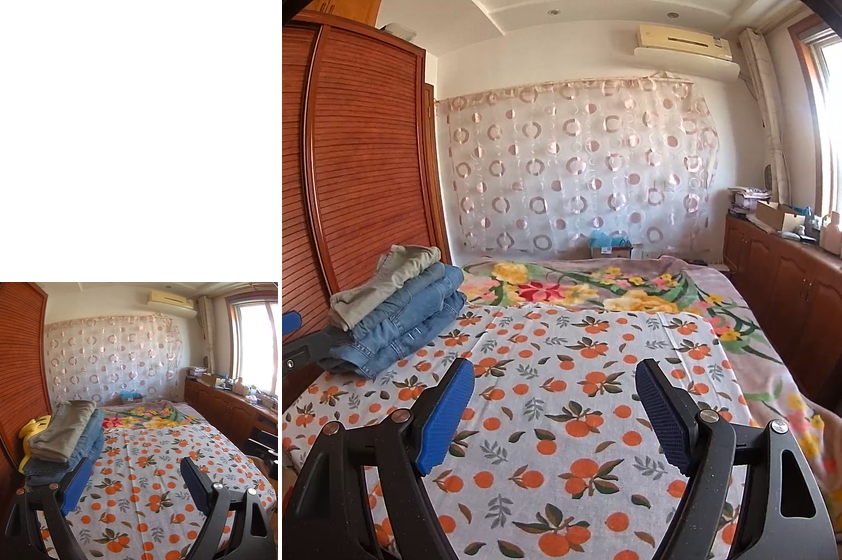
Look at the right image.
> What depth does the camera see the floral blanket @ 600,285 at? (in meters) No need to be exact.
1.28
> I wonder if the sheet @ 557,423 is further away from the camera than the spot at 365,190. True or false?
False
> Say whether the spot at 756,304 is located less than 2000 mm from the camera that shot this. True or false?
True
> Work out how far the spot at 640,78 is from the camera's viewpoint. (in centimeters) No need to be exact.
162
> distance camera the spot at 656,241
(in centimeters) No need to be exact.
212
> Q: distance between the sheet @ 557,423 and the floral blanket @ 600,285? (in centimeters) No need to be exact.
100
